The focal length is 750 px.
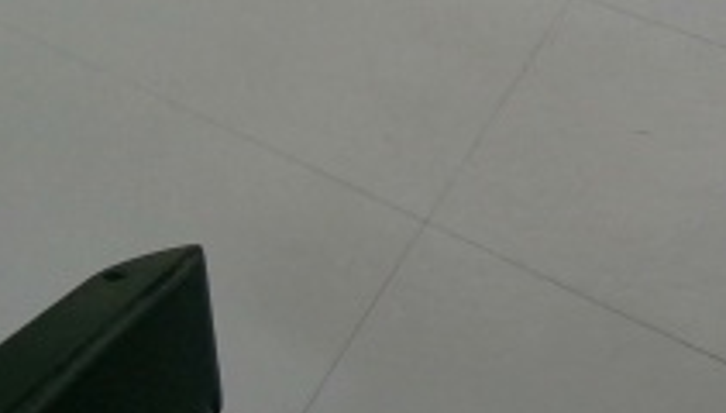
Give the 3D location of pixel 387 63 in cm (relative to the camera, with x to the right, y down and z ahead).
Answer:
(0.9, -4.5, 23.9)

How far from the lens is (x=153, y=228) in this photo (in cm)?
22.8

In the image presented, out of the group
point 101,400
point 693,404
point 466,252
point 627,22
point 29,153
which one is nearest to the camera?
point 101,400

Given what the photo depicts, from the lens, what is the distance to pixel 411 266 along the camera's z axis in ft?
0.67

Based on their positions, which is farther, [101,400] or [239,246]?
[239,246]

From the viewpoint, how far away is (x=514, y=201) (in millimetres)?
206

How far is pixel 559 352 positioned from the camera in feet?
0.60

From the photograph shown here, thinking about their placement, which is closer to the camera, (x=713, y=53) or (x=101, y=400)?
(x=101, y=400)

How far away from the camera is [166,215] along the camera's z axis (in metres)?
0.23

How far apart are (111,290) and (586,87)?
16.9 cm

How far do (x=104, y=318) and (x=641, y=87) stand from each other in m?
0.18

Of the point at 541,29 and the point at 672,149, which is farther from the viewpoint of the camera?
the point at 541,29

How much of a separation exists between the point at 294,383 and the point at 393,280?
3.7 cm

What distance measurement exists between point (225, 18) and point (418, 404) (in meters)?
0.15

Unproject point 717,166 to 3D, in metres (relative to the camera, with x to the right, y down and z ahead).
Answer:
(0.099, -0.011, 0.197)

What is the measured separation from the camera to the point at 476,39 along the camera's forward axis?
0.24 metres

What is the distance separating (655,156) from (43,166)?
0.18 metres

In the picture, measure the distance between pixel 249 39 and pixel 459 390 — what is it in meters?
0.14

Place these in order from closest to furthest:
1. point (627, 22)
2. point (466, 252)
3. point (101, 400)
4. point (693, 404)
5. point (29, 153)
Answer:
point (101, 400) → point (693, 404) → point (466, 252) → point (627, 22) → point (29, 153)

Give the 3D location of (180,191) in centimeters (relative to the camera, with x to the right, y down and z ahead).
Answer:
(-5.2, -0.4, 23.3)

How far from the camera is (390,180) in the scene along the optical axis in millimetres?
219

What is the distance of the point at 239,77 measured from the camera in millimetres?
249

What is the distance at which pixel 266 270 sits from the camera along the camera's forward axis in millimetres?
214
